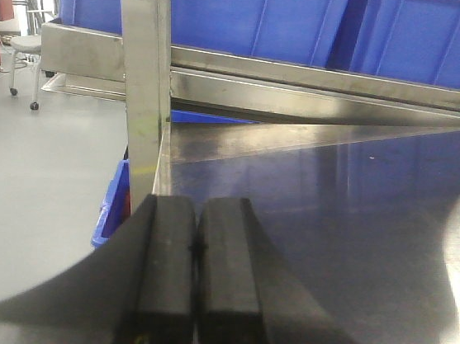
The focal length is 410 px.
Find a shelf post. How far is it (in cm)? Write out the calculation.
Location: (144, 72)
Edges: (125, 80), (169, 79)
Span in the image = √((169 − 125)² + (80 − 79)²) = 44 px
Physical span ≈ 6.4 cm
Distance = focal length × physical span ÷ span in the image = 410 × 6.4 ÷ 44 = 59.6 cm
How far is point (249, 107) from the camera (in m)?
0.617
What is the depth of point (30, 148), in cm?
209.2
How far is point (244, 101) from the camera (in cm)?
61.4
